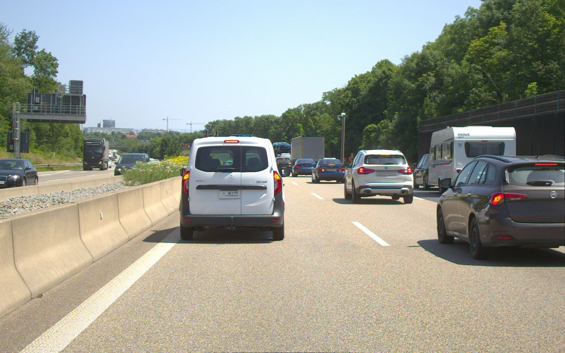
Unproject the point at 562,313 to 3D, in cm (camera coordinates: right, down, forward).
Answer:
(262, 130, 938)

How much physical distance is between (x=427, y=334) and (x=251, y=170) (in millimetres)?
8244

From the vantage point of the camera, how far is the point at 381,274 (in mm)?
12302

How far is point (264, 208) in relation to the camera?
16.3 metres

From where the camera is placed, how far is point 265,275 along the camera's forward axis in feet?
39.7

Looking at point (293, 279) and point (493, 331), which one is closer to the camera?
point (493, 331)

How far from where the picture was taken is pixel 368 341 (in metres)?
7.99

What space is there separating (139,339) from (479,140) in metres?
29.0

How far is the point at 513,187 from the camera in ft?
43.5

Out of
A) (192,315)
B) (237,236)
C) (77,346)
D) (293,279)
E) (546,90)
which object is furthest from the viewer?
(546,90)

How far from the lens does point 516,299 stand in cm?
1031

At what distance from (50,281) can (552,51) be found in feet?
216

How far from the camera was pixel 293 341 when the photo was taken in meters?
7.89

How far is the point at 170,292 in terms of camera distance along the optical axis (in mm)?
10512

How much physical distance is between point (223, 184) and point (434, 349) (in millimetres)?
8874

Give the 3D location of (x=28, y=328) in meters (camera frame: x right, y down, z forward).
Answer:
(-2.09, 1.28, 8.35)

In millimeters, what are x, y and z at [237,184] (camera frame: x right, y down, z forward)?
(-690, 181, 16161)

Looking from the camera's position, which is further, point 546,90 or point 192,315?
point 546,90

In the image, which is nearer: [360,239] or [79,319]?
[79,319]

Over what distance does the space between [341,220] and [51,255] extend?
11.2 m

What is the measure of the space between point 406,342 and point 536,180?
20.0 ft

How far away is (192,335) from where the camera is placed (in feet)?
26.8

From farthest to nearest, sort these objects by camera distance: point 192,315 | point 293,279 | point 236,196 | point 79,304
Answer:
point 236,196 > point 293,279 > point 79,304 > point 192,315
